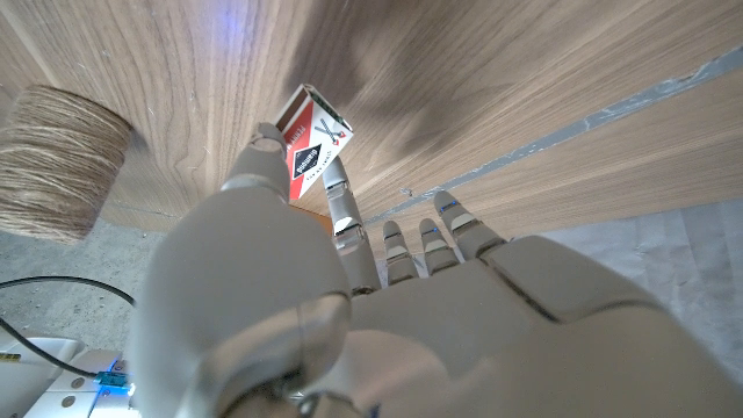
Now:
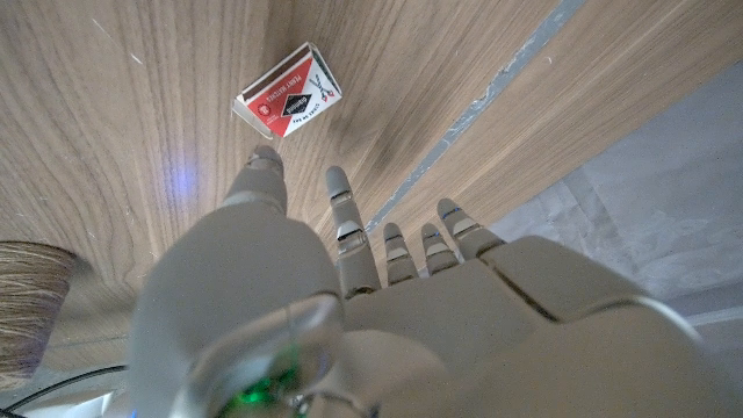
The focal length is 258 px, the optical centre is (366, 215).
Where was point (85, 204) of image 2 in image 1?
[149, 75]
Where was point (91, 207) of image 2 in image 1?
[154, 79]
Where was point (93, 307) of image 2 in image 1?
[143, 181]
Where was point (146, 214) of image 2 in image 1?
[210, 106]
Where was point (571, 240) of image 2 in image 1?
[660, 282]
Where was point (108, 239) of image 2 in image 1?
[166, 121]
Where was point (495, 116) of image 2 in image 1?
[672, 109]
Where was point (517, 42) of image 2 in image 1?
out of view
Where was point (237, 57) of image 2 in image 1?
out of view
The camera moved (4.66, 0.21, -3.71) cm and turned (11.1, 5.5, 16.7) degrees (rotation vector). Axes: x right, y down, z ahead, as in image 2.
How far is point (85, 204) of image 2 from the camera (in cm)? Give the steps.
Same point in image 1: (149, 75)
Lens distortion: small, but non-square pixels can throw off triangulation
Depth ≈ 21.5 cm
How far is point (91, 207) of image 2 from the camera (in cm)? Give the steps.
Same point in image 1: (154, 79)
Lens distortion: small, but non-square pixels can throw off triangulation
Depth ≈ 21.8 cm
